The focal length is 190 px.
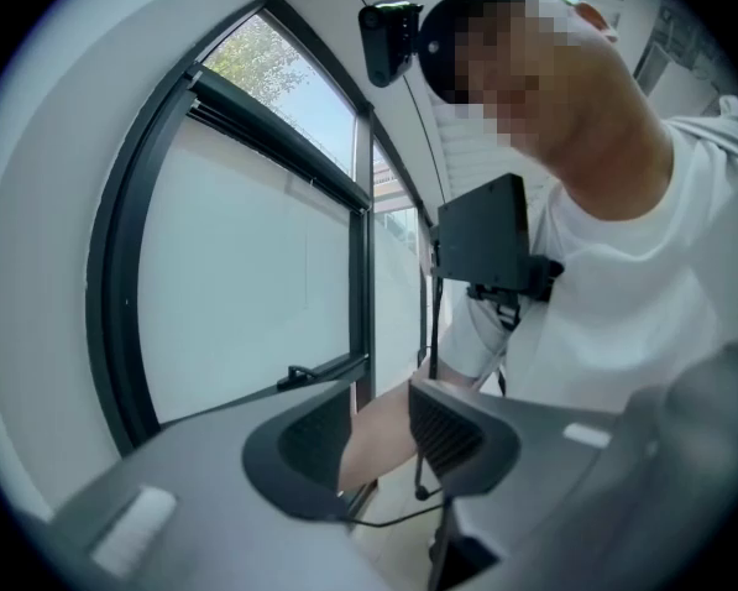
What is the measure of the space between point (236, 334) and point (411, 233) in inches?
67.10

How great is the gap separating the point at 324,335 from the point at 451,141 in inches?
72.74

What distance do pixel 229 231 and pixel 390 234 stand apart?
105.8 centimetres

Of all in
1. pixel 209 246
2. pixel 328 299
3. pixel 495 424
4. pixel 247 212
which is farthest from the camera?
pixel 328 299

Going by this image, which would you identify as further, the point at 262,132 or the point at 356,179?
the point at 356,179

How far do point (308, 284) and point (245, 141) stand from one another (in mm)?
469

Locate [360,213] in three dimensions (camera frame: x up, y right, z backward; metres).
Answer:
(0.364, -0.038, -0.779)

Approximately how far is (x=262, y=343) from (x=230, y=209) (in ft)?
1.145

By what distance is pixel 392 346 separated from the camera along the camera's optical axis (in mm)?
1235

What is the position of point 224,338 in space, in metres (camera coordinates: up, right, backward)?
(-0.101, -0.333, -0.361)

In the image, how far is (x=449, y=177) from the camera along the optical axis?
1.783 metres

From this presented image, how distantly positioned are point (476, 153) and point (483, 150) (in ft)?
0.269

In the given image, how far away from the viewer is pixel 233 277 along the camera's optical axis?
38.2 cm

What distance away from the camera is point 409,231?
1710 mm

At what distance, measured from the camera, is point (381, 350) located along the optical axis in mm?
1080

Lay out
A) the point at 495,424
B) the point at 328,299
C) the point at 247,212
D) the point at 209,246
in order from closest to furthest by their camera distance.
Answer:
the point at 495,424
the point at 209,246
the point at 247,212
the point at 328,299

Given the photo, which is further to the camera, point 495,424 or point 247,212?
point 247,212

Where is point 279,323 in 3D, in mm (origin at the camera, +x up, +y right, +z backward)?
(-80, -253, -497)

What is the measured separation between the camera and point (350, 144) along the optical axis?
2.793ft

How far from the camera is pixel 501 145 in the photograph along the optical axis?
3.880 ft

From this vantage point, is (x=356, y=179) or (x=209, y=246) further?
(x=356, y=179)

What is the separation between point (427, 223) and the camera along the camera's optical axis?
2346 mm

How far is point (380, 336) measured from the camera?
1.072m
